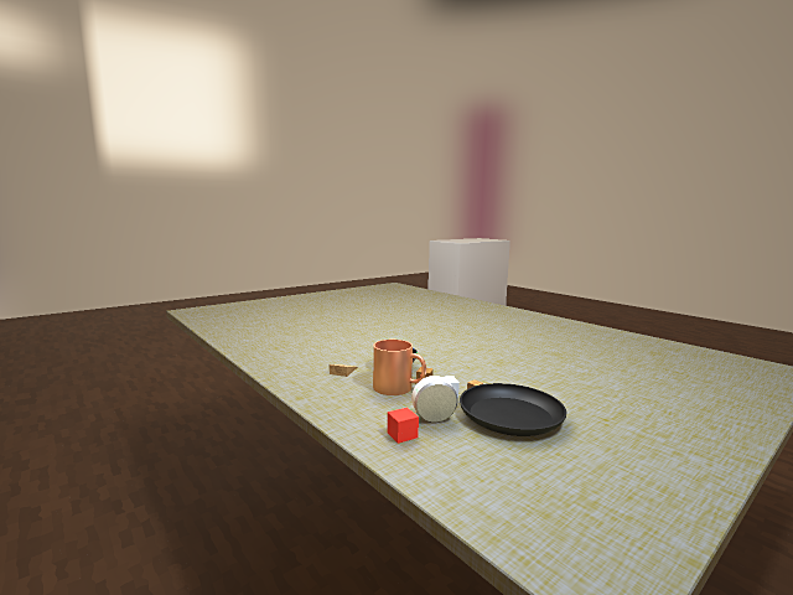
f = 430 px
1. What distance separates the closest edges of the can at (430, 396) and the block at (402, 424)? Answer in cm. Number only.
2
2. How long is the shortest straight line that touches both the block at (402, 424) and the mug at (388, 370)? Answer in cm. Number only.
14
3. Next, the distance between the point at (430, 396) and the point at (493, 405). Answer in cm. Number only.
17
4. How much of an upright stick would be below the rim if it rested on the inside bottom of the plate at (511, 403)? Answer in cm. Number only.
2
